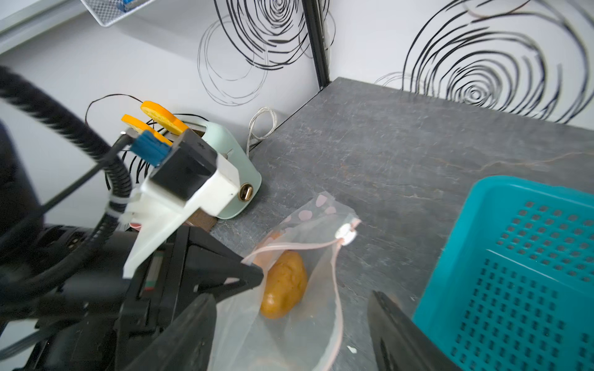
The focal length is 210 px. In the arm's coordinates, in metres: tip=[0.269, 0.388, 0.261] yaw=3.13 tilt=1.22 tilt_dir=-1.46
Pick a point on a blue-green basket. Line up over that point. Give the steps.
Blue-green basket: pixel (514, 257)
Spot straight below the gripper: (350, 357)
Offset right in the image ≈ 0.227 m
Offset up in the image ≈ 0.092 m
Image right, in the arm's axes = (cos(yaw), sin(yaw)) = (cos(3.13), sin(3.13)) = (-1.000, 0.012)
Image up, in the arm's axes = (-sin(yaw), cos(yaw)) = (-0.012, -1.000)
Move = offset right · image right + offset up · image up = 0.227 · (-1.000, 0.012) + 0.092 · (-0.012, -1.000) = (-0.228, -0.089) m
New position = tip + move = (0.269, 0.388) + (-0.228, -0.089) = (0.041, 0.299) m
Length of the move = √((-0.228)² + (-0.089)²) = 0.245 m
Lined up already (within 0.02 m)? 0.245 ≥ 0.02, so no
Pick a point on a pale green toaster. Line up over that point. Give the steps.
Pale green toaster: pixel (235, 151)
Spot straight below the gripper: (350, 357)
Offset right in the image ≈ -0.153 m
Offset up in the image ≈ 0.287 m
Image right, in the arm's axes = (cos(yaw), sin(yaw)) = (cos(3.13), sin(3.13)) = (-1.000, 0.012)
Image up, in the arm's axes = (-sin(yaw), cos(yaw)) = (-0.012, -1.000)
Move = offset right · image right + offset up · image up = -0.153 · (-1.000, 0.012) + 0.287 · (-0.012, -1.000) = (0.150, -0.289) m
New position = tip + move = (0.269, 0.388) + (0.150, -0.289) = (0.419, 0.099) m
Length of the move = √(0.150² + (-0.289)²) = 0.326 m
Lined up already (within 0.02 m)? 0.326 ≥ 0.02, so no
